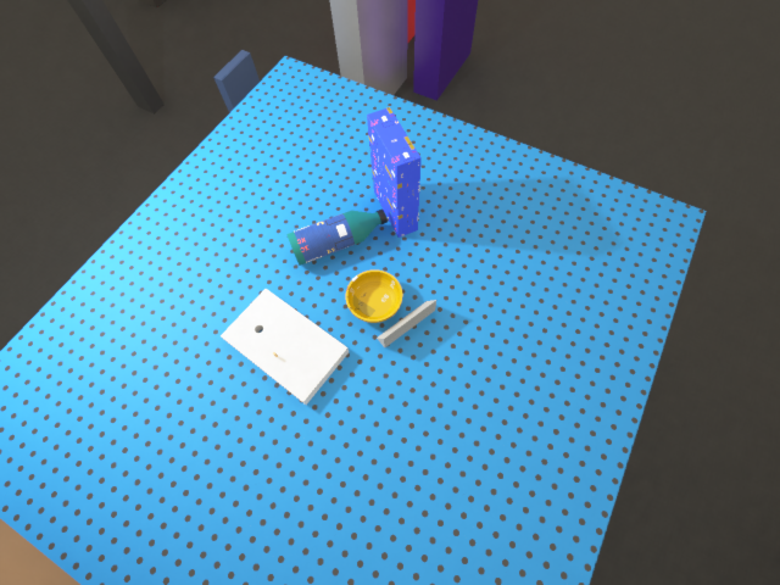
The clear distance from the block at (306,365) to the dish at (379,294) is 0.056 m.
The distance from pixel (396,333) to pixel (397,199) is 0.246 m.
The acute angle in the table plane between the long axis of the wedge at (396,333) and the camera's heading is 56°.
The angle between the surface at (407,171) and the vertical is 0°.
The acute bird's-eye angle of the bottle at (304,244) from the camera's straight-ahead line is 70°.
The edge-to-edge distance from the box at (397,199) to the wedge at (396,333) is 0.156 m.
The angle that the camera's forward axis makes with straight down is 26°.
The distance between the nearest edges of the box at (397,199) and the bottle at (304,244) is 0.012 m.
